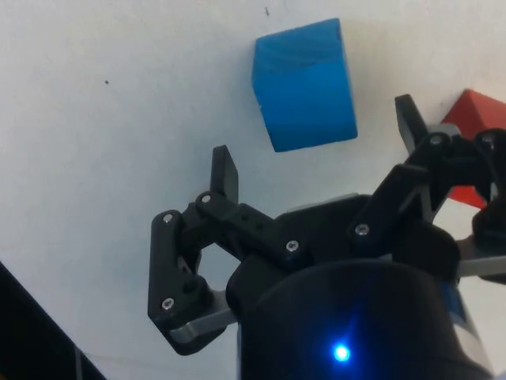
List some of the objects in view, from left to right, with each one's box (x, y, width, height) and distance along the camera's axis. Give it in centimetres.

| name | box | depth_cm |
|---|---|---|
| blue wooden block | [252, 19, 105, 132] | 24.7 |
| red block | [443, 89, 63, 119] | 28.2 |

